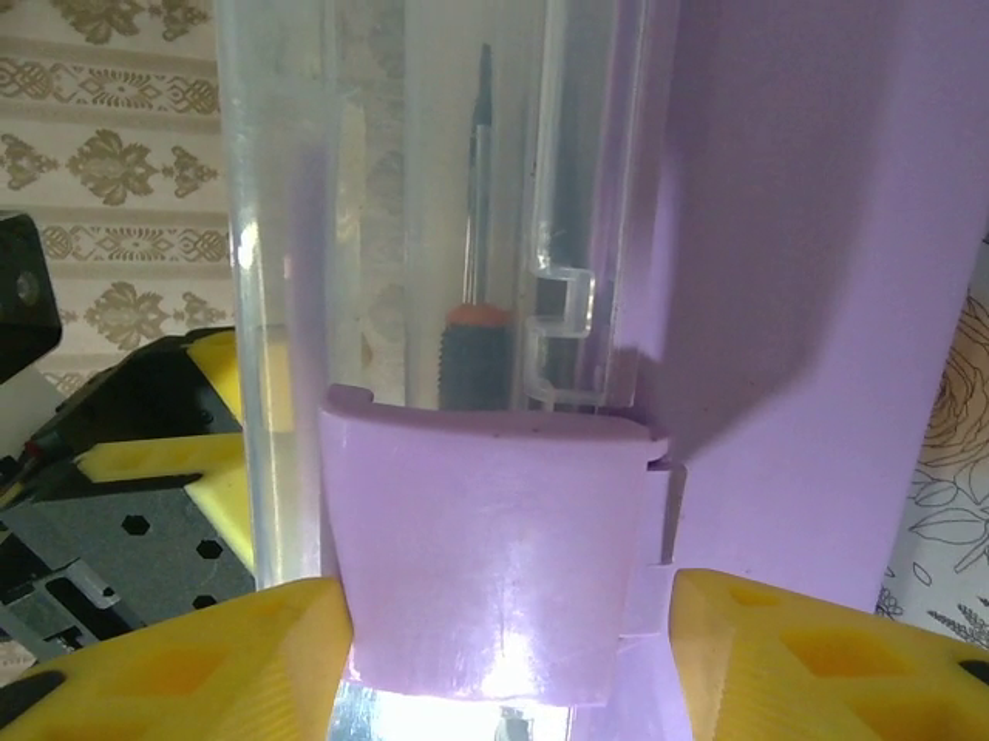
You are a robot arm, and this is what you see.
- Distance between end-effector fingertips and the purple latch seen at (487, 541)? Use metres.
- About 0.017 m
